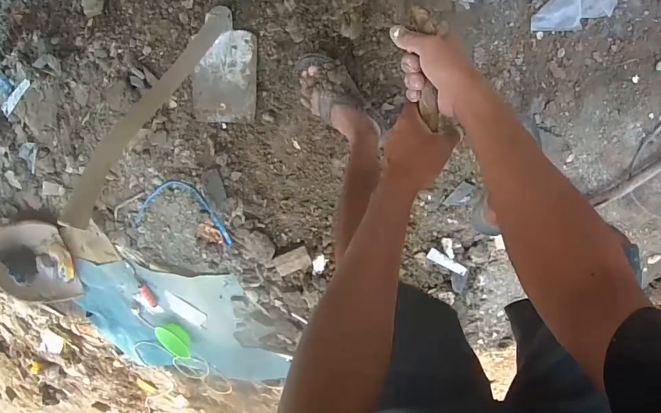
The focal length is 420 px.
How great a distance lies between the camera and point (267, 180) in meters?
1.064

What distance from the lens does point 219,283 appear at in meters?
1.274

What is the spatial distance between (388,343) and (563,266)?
181 mm

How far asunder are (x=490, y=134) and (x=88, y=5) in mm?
1031

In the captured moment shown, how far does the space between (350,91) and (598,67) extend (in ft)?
1.908

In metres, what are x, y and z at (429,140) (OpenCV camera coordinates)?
(0.109, -0.073, 0.452)

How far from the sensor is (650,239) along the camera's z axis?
3.366 ft

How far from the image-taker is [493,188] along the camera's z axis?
1.294 ft

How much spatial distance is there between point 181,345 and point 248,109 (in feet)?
3.151

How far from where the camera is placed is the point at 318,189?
3.505ft

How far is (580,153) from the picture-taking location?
911 mm

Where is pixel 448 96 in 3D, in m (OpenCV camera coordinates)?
(0.125, -0.120, 0.430)

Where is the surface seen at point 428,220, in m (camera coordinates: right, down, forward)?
(0.252, 0.037, 1.068)

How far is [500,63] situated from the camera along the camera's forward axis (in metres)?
0.838

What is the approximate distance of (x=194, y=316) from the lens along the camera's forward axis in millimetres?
1401

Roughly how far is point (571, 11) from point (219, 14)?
2.548 feet

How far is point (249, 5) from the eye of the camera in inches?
33.34
